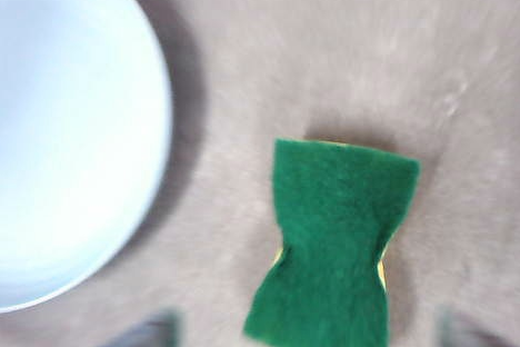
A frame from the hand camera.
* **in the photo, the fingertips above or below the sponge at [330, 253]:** below
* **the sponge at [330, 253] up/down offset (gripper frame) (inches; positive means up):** -0.9
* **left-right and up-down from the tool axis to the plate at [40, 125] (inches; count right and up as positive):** (-5.9, 0.8)
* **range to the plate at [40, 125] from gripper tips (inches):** 8.9
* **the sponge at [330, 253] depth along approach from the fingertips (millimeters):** 90
